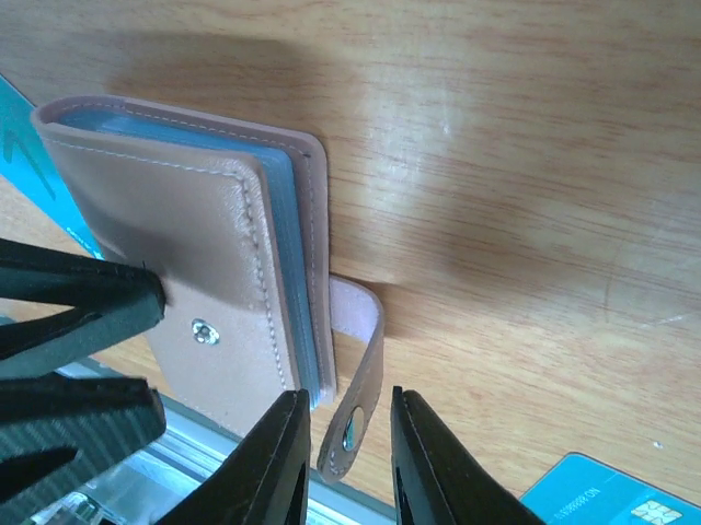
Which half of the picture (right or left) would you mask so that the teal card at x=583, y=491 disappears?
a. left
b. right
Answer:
b
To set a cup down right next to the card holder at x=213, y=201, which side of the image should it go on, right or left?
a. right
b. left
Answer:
b
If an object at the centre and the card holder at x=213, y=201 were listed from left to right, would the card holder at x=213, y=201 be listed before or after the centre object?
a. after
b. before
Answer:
b
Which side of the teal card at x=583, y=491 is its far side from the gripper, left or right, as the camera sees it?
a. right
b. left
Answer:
a
